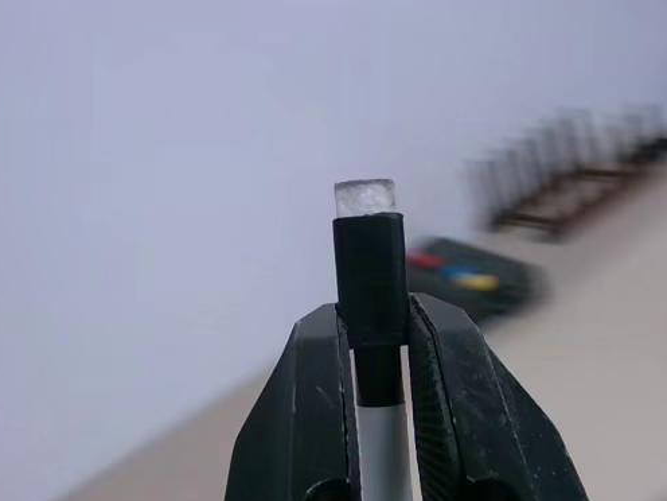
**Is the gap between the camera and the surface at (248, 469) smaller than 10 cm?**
yes

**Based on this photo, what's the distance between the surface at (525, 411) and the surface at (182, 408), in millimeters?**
524

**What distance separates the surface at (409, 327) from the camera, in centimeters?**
9.6

